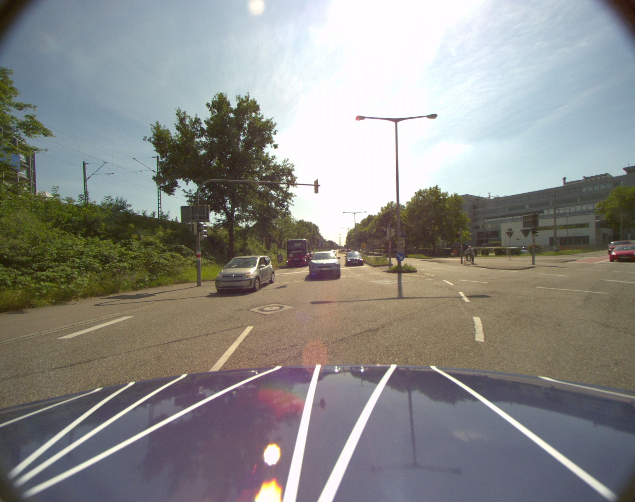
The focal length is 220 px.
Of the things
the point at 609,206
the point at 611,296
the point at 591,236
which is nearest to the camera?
the point at 611,296

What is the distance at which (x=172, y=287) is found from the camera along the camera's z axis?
11946mm

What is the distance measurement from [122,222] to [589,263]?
38.2m

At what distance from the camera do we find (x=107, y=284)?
9.14 m

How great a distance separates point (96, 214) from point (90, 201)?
372 centimetres

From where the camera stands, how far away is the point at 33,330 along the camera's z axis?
5.29 meters

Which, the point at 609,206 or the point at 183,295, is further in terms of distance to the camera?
the point at 609,206

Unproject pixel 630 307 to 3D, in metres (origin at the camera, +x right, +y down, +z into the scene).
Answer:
(8.09, 1.39, 5.79)

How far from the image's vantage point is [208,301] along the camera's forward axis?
805 cm

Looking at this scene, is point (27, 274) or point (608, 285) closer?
point (27, 274)

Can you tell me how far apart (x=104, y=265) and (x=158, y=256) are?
11.9 ft

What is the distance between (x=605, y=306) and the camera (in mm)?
5866

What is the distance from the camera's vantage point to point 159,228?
52.5ft

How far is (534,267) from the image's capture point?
17.9 metres

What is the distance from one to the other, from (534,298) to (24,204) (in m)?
24.8

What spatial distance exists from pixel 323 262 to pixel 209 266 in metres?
10.0

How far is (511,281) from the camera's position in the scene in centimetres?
1060

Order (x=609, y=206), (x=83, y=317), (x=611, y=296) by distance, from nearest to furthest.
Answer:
(x=83, y=317)
(x=611, y=296)
(x=609, y=206)

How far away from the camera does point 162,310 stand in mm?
6916

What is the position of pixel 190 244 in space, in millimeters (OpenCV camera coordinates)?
(-10698, -725, 18569)

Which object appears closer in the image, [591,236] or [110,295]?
[110,295]

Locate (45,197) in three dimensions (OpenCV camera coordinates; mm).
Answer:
(-16887, -3467, 13808)

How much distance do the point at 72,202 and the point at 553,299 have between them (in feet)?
85.4
